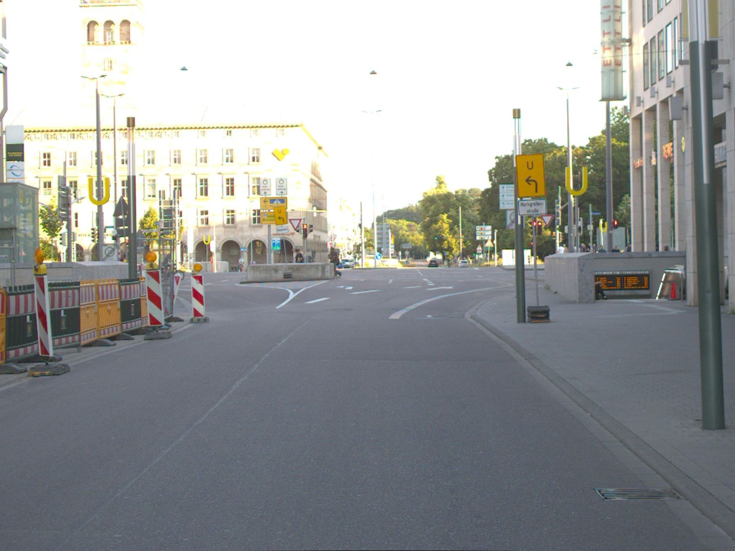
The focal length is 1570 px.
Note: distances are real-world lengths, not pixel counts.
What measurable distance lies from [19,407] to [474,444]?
586cm

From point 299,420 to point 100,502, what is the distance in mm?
5017

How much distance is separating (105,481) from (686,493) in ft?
12.7

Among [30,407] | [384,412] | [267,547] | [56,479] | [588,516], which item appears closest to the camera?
[267,547]

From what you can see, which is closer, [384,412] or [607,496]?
[607,496]

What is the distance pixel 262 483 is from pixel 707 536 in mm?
3163

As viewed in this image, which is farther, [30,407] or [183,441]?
[30,407]

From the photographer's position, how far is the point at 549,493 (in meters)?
10.4

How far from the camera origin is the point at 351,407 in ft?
52.4

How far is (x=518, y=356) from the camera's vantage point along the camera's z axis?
79.2 ft

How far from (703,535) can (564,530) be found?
0.78 meters

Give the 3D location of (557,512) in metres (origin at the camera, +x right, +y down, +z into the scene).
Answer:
(1.17, 1.44, 9.66)

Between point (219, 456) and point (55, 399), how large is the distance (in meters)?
5.98

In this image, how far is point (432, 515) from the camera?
9443mm

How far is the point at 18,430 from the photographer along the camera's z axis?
14294 mm

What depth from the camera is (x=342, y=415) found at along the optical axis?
15264 mm

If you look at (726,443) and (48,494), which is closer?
(48,494)

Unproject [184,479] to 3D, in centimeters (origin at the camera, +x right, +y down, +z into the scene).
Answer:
(-125, 138, 1076)

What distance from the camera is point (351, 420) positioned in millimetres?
14660

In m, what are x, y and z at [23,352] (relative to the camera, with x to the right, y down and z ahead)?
(-4.51, 1.00, 20.65)

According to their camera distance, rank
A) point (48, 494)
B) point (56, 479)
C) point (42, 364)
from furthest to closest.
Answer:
point (42, 364) → point (56, 479) → point (48, 494)

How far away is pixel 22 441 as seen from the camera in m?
13.4

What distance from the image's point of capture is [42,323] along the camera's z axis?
2148cm
